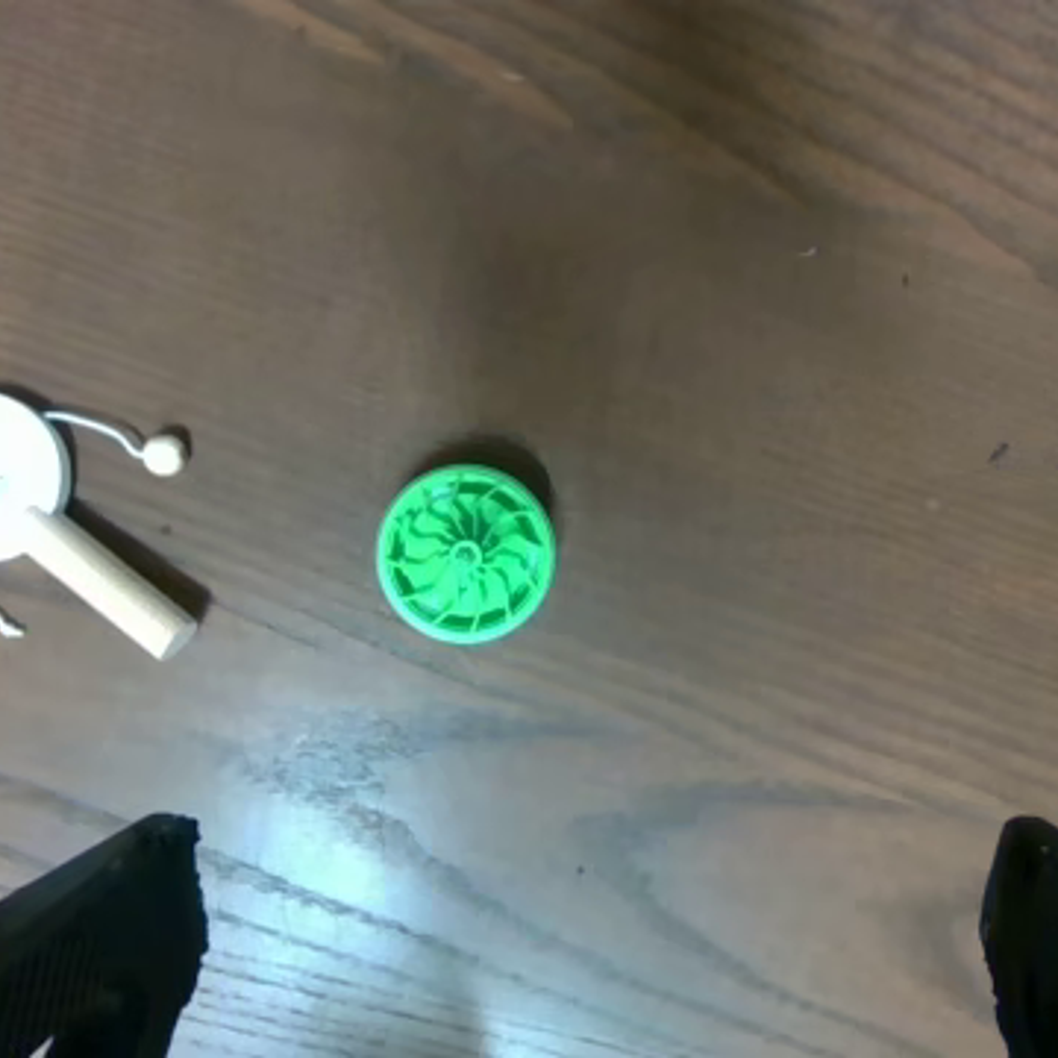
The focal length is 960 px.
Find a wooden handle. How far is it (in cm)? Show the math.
Location: (60, 545)
Edge pixels: (24, 518), (180, 642)
Apparent size = √((180 − 24)² + (642 − 518)²) = 199 px
True size ≈ 5.8 cm
Distance = focal length × true size ÷ apparent size = 960 × 5.8 ÷ 199 = 28.0 cm
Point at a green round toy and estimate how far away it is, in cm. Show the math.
Location: (465, 539)
Edge pixels: (465, 465), (465, 642)
Apparent size = 642 − 465 = 177 px
True size ≈ 5.1 cm
Distance = focal length × true size ÷ apparent size = 960 × 5.1 ÷ 177 = 27.7 cm
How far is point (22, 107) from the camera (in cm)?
28.6
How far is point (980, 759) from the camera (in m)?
0.32
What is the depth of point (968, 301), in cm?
31.7
